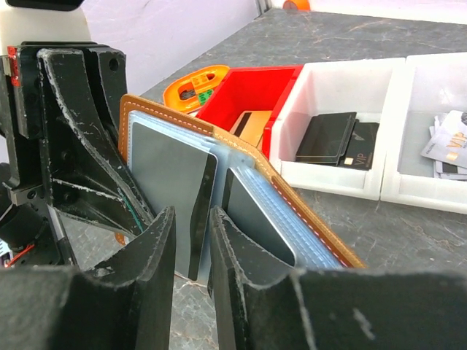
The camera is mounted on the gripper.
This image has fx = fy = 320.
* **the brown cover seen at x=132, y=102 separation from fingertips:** 66 millimetres.
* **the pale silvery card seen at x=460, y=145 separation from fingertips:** 356 millimetres.
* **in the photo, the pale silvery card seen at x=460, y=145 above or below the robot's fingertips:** Above.
